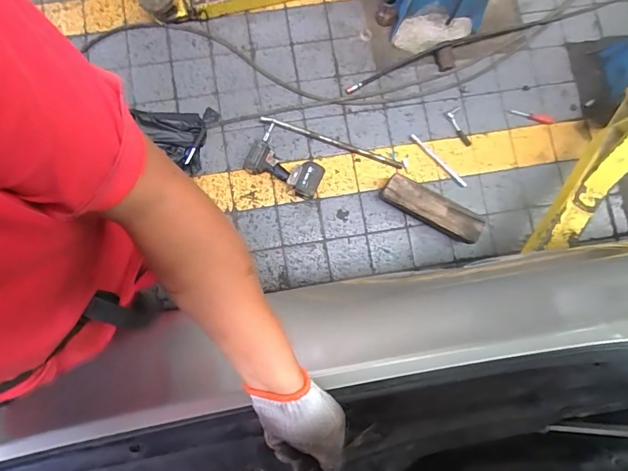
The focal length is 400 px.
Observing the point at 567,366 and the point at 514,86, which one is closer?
the point at 567,366

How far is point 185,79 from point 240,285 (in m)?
1.449

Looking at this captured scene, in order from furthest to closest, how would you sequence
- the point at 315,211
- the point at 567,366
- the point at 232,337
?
the point at 315,211 → the point at 567,366 → the point at 232,337

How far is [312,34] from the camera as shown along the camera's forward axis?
1.605m

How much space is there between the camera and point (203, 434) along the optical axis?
0.494 meters

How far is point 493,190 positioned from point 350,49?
763mm

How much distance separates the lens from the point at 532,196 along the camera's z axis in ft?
4.968

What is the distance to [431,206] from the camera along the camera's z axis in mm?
1395

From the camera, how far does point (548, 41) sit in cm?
159.7

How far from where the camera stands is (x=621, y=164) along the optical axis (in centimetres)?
124.5

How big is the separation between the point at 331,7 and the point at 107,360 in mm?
1584

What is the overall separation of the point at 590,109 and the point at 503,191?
17.70 inches

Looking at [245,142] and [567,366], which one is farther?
[245,142]

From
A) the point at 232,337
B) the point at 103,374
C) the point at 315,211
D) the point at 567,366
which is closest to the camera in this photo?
the point at 232,337

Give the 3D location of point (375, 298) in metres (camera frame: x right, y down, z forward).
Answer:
(0.099, 0.102, 0.656)

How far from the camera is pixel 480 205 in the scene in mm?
1512

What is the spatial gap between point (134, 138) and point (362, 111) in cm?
133.5

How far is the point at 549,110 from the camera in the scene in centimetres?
153.3

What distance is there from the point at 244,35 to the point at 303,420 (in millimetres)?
1582

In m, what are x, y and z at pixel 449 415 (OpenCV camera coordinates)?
(0.166, 0.221, 0.503)

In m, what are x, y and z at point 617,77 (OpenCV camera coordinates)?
(1.081, -0.565, 1.493)

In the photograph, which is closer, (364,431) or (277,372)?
(277,372)

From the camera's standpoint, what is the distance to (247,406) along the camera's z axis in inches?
19.16
